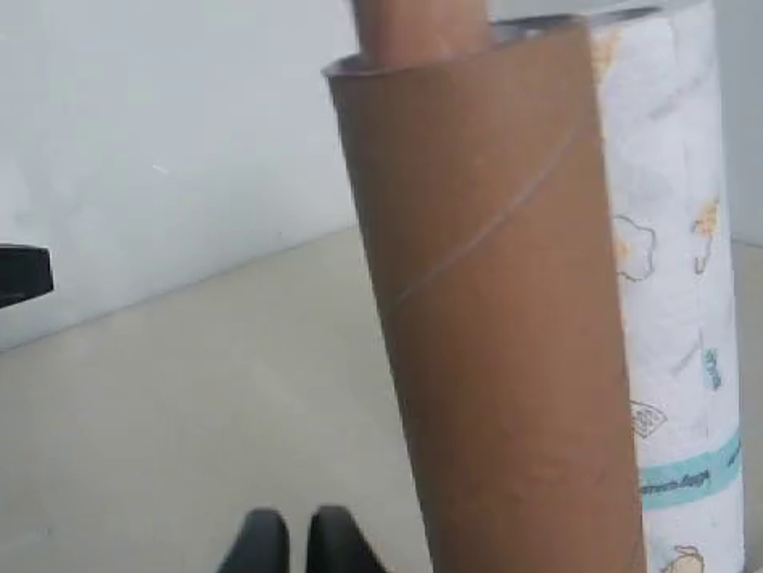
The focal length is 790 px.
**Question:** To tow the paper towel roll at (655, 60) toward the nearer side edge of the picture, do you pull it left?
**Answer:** No.

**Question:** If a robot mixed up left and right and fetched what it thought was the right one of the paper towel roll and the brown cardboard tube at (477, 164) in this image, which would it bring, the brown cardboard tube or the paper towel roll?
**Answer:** The brown cardboard tube.

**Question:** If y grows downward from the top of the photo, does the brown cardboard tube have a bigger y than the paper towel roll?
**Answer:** Yes.

